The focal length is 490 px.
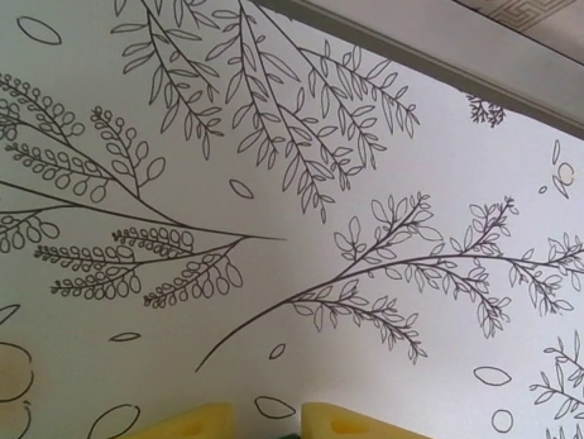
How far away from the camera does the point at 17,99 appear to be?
0.086 m

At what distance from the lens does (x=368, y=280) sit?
11.0 cm

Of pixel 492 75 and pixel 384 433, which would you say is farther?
pixel 492 75

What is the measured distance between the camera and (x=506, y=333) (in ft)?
0.404

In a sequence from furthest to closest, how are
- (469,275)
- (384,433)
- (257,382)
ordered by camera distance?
(469,275) → (257,382) → (384,433)

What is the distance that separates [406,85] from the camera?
12.0 cm

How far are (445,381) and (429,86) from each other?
7.0 centimetres

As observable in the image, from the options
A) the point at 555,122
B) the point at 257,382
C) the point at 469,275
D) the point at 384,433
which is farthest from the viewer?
the point at 555,122

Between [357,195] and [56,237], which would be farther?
[357,195]

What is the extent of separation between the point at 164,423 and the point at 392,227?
0.212ft

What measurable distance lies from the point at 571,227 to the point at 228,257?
96 millimetres

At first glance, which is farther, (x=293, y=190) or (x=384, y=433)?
(x=293, y=190)

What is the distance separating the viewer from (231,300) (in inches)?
3.82

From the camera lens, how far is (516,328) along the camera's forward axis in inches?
4.90

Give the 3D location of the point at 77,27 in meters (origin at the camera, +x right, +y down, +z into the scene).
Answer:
(-0.041, -0.036, 0.092)

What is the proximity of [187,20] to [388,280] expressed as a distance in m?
0.070

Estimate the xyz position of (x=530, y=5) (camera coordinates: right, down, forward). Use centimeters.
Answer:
(7.1, -6.4, 15.4)

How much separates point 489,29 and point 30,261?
0.449 feet

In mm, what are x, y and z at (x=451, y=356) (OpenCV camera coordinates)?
(37, 32, 116)

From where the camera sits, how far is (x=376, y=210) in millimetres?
112

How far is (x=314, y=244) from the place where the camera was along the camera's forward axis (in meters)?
0.105

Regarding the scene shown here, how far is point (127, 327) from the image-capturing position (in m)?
0.088

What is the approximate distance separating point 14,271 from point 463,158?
0.335 feet
